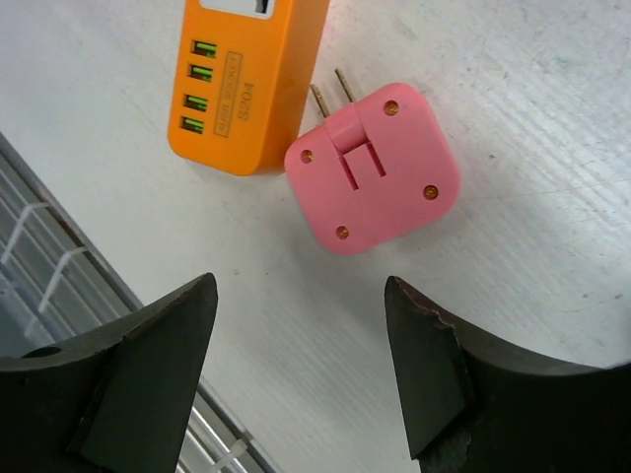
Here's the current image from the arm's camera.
What depth would a depth sensor at the camera report for point 613,87?
Around 13.4 cm
Tell me the distance from the camera to point 495,211.
Around 15.6 cm
Next: point 262,368 or point 572,168, which is closer to the camera?
Point 572,168
Point 475,27 or point 251,283, farther from camera?
Point 251,283
how far is point 262,368 from point 495,211 in real life
Around 14.4 cm
Judge whether point 356,153 lies more than 40 cm away from the camera. Yes or no?
No
Please determine how far apart point 251,283 and point 356,153 are.
Around 9.2 cm
